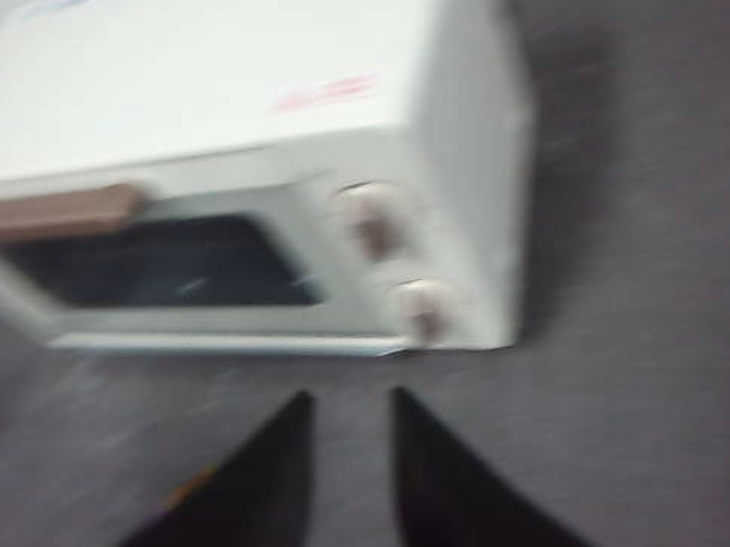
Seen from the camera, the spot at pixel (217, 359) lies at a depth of 49.5 centimetres.
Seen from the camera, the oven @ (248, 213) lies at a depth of 33.3 centimetres.
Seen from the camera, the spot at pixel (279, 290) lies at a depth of 39.2 centimetres.
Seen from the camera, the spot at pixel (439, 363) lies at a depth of 42.6 centimetres.
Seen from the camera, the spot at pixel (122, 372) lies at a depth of 52.3 centimetres.
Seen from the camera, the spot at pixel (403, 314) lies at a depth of 37.5 centimetres.
